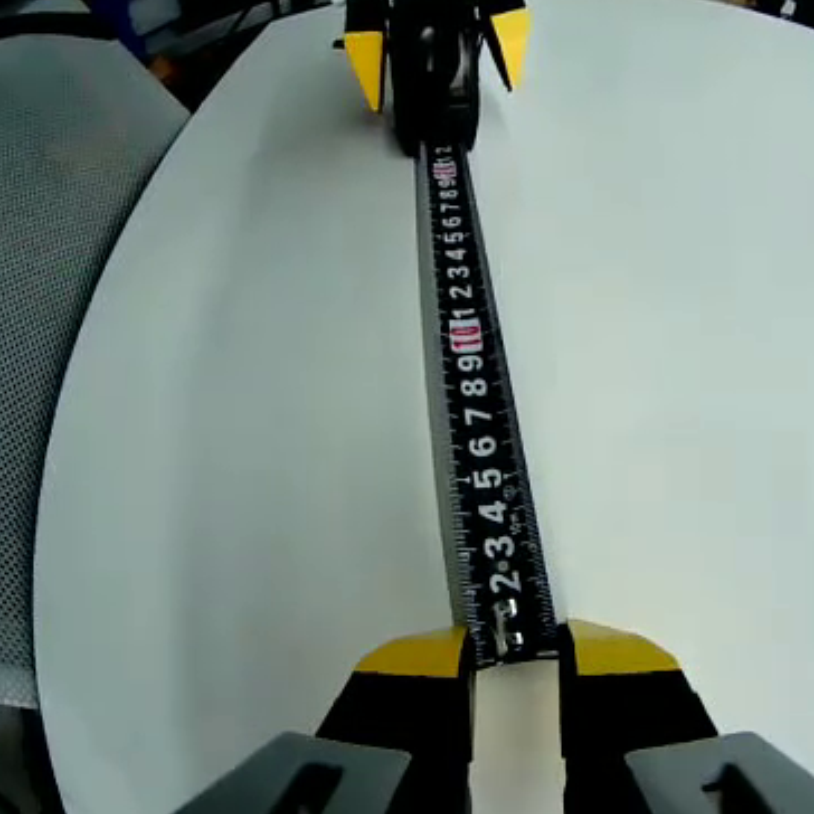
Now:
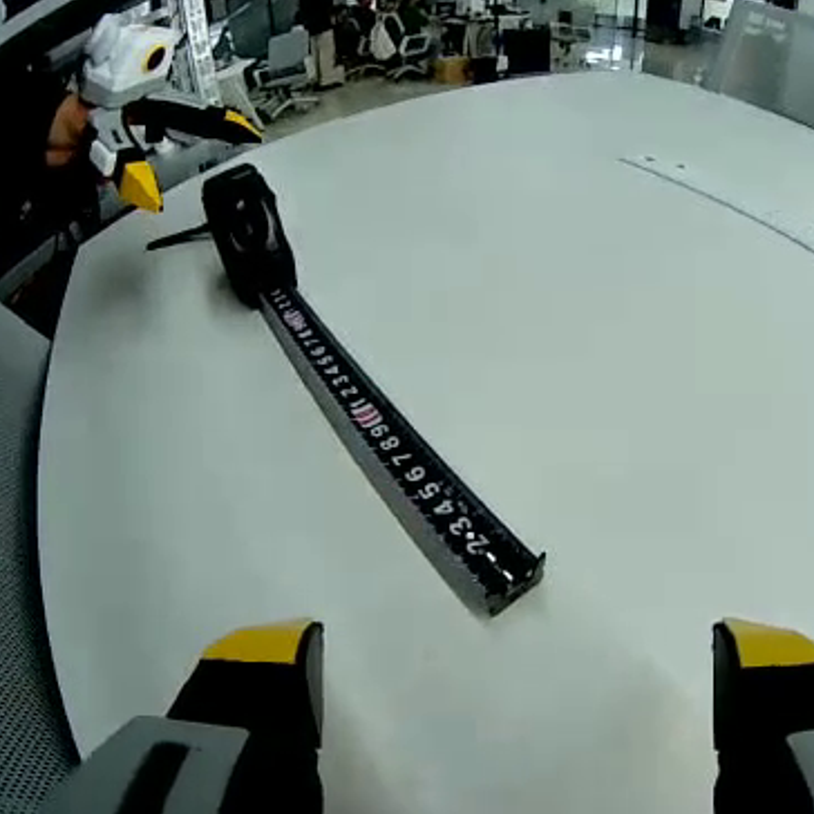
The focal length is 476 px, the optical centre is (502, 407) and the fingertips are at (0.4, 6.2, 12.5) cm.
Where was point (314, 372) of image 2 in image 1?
[432, 255]
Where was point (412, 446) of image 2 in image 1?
[497, 405]
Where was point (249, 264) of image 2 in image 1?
[422, 105]
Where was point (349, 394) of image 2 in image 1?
[460, 296]
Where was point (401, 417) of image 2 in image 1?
[502, 358]
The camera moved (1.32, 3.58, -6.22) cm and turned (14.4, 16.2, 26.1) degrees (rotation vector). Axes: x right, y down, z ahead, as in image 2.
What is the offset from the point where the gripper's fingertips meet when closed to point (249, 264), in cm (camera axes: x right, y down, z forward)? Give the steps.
In image 1: (422, 105)
Lens distortion: too large to triangulate
Estimated depth ≈ 26.6 cm
Right of the camera ≈ -16.3 cm
Down from the camera ≈ -9.2 cm
From the fingertips = (right, down, depth) − fingertips = (-16.3, -9.2, 26.6) − (0.4, 6.2, 12.5) = (-16.7, -15.4, 14.1) cm
Is that point where the fingertips would close? no
